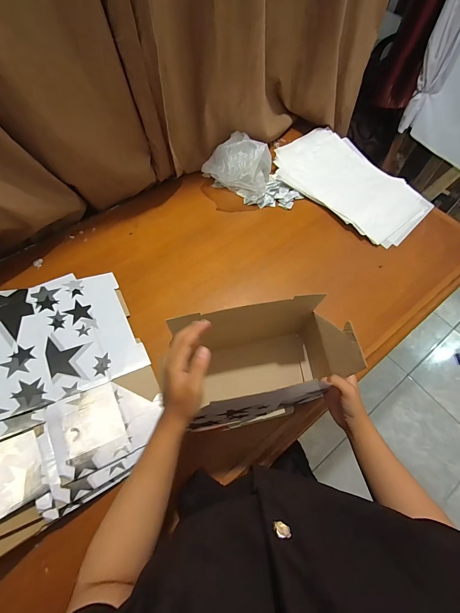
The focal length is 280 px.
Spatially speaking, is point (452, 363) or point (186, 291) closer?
point (186, 291)

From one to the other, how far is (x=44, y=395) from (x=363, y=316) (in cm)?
70.6

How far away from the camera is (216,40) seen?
600 mm

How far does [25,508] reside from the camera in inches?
17.50

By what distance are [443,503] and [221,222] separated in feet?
4.439

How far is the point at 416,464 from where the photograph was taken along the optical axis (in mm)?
1185

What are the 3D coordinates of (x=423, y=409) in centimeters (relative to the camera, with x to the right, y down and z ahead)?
(88.2, 46.8, 128.9)

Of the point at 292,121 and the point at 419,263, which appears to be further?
the point at 292,121

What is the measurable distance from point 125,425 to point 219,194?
26.33 inches

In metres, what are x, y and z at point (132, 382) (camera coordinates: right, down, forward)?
(-0.203, 0.157, 0.589)

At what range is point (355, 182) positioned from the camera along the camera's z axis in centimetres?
84.5

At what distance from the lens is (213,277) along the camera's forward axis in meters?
0.727

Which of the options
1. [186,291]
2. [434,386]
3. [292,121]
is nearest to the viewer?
[186,291]

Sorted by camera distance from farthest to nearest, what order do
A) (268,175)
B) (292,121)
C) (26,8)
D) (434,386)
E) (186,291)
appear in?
1. (434,386)
2. (292,121)
3. (268,175)
4. (186,291)
5. (26,8)

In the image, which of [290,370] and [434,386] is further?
[434,386]

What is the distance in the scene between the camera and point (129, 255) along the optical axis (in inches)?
29.78

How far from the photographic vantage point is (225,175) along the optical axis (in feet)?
2.503

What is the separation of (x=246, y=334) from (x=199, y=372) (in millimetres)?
334

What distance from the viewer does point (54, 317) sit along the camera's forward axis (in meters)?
0.619

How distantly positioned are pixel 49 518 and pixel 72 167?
70.1 cm

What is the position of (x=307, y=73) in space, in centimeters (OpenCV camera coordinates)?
(22.6, -67.8, 82.3)

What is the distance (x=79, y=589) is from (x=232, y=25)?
0.945 metres

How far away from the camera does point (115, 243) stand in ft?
2.532
